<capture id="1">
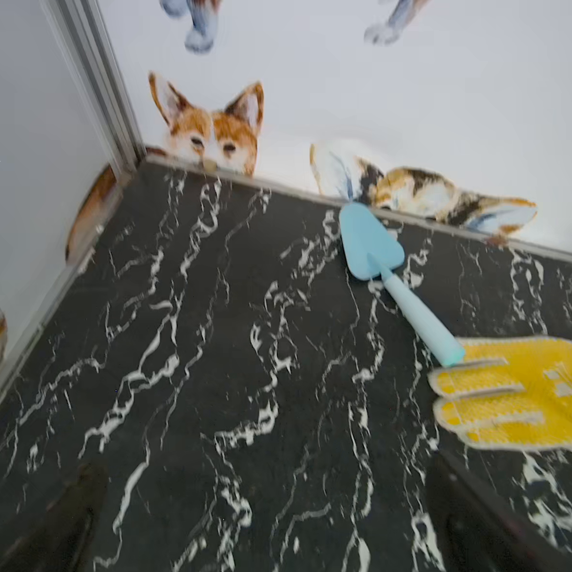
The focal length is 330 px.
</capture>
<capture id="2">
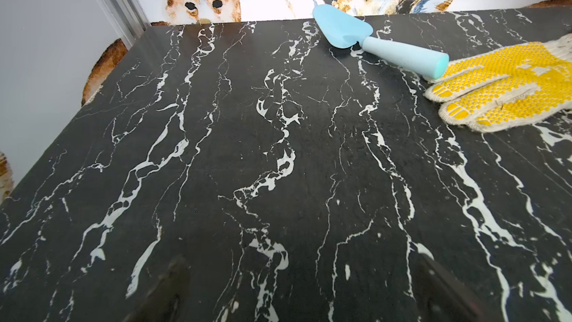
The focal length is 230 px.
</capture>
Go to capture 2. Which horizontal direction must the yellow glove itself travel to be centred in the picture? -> left
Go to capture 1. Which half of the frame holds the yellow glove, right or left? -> right
